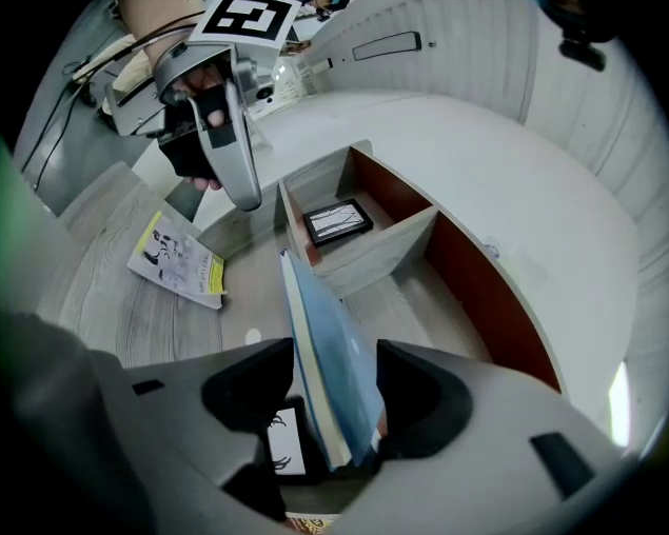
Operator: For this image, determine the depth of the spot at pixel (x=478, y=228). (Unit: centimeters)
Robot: 29.8 centimeters.
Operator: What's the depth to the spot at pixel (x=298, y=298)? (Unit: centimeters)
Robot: 10.1 centimeters.
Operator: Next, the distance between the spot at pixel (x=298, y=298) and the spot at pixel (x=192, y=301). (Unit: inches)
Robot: 16.1 inches.
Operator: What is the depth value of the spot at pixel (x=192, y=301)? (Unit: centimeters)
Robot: 32.1 centimeters.
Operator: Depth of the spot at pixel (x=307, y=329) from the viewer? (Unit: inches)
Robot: 3.9 inches.
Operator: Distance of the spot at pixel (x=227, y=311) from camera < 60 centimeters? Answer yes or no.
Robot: Yes.
